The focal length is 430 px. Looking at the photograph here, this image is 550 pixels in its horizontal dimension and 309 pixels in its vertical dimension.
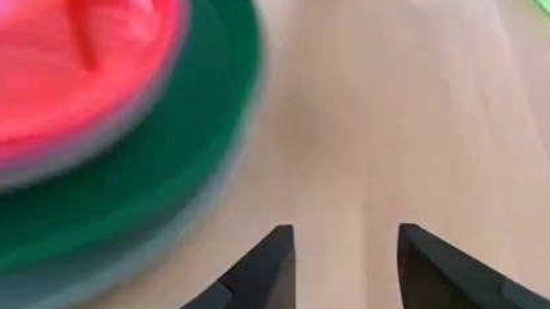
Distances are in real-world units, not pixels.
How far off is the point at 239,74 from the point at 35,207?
109 mm

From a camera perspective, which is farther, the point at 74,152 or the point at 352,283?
the point at 352,283

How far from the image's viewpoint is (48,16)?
8.16 inches

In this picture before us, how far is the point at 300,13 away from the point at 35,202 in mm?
217

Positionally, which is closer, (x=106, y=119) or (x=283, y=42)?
(x=106, y=119)

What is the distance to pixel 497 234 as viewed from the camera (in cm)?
23.6

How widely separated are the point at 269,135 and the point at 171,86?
57 mm

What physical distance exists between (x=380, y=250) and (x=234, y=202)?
0.253ft

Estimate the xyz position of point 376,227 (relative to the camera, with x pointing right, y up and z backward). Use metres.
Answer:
(0.053, -0.038, -0.221)

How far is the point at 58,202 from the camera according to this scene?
177mm

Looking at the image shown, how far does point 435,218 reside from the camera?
0.233 metres

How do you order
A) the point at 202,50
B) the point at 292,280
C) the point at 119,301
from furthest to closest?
the point at 202,50 > the point at 119,301 > the point at 292,280

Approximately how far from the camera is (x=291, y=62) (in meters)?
0.282

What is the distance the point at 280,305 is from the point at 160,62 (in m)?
0.142

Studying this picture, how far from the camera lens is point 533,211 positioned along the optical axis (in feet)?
0.830

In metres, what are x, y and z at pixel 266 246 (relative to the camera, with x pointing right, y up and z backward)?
(-0.002, -0.019, -0.090)

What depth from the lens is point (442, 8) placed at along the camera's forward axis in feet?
1.208

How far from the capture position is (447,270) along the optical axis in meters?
0.075

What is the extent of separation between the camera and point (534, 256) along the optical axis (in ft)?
0.764

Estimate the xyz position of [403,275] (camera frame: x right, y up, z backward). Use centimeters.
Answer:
(2.9, -2.8, -9.5)

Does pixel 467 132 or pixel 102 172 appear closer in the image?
pixel 102 172

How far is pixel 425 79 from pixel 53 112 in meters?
0.237

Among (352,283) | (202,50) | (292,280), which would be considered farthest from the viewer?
(202,50)
